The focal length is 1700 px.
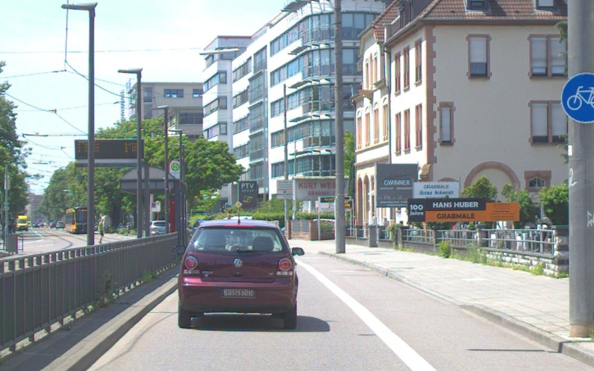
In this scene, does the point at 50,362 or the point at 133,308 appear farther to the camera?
the point at 133,308

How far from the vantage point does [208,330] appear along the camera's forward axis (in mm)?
23378

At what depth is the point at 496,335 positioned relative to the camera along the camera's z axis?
2301 cm

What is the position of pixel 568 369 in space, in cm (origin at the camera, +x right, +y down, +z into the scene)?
(288, 194, 1795)

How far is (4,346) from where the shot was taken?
607 inches

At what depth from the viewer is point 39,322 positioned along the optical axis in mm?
17757

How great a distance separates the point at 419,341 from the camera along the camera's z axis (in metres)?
21.9

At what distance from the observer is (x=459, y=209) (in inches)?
2854

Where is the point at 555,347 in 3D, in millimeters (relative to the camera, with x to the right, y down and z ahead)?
(3224, 2014, 21128)

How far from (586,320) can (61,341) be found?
868 centimetres

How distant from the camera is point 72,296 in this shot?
20774 mm

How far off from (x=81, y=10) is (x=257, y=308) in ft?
22.3

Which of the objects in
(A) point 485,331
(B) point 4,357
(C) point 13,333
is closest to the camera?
(B) point 4,357

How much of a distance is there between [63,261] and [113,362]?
2.53m

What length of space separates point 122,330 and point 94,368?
15.7 feet

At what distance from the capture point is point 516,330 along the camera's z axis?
2438 cm

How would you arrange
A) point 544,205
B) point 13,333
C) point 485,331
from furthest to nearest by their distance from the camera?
point 544,205 → point 485,331 → point 13,333

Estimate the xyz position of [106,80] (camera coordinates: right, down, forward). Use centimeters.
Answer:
(-297, -163, 2649)

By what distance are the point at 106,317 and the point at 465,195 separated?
52425 mm

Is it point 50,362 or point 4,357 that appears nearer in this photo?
point 4,357

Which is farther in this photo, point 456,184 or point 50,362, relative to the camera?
point 456,184

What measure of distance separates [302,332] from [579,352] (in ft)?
14.0

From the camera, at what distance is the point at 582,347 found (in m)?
19.8
